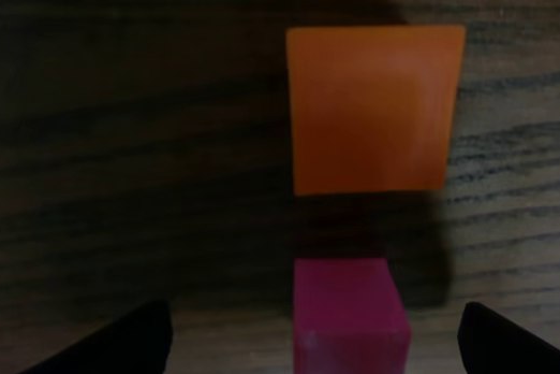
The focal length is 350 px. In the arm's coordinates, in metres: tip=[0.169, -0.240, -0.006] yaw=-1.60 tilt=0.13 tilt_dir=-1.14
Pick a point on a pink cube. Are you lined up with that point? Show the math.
Pink cube: pixel (353, 332)
Where the gripper would land: (310, 306)
Offset right in the picture: about 0.009 m
Offset up in the picture: about 0.016 m (measured in the arm's xy plane; from this camera angle, the point appears below the landing spot)
Picture right, in the arm's axes = (cos(yaw), sin(yaw)) = (cos(-1.60), sin(-1.60)) = (-0.029, -1.000)
Picture up, in the arm's axes = (-sin(yaw), cos(yaw)) = (1.000, -0.029)
Move = offset right * picture right + offset up * picture up = 0.009 * (-0.029, -1.000) + 0.016 * (1.000, -0.029) = (0.016, -0.009) m
Goal = tip + move = (0.169, -0.240) + (0.016, -0.009) = (0.185, -0.249) m
Length of the move = sqrt(0.016^2 + (-0.009)^2) = 0.018 m
Lined up (within 0.02 m)? 0.018 < 0.02, so yes
